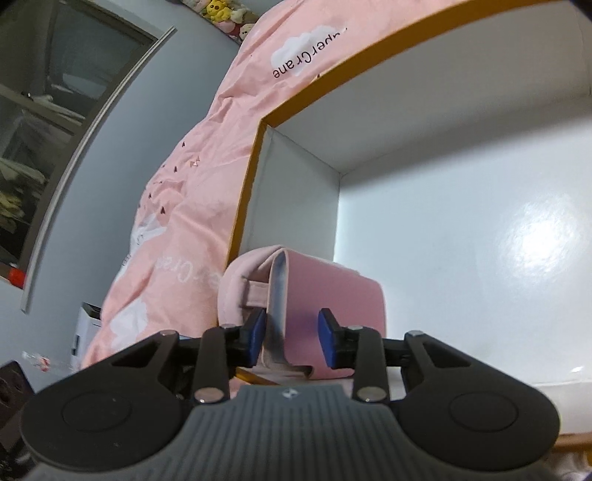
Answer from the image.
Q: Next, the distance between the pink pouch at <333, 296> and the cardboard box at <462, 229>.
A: Roughly 11.5 centimetres.
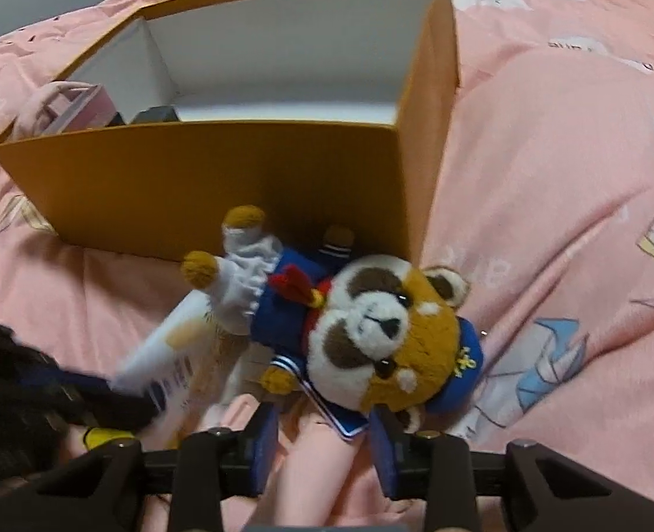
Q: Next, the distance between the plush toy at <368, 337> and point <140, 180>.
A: Roughly 14.9 centimetres.
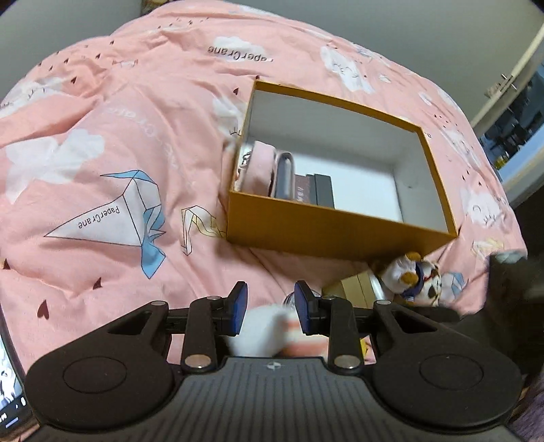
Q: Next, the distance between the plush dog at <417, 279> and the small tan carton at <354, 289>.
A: Roughly 8.3 centimetres.
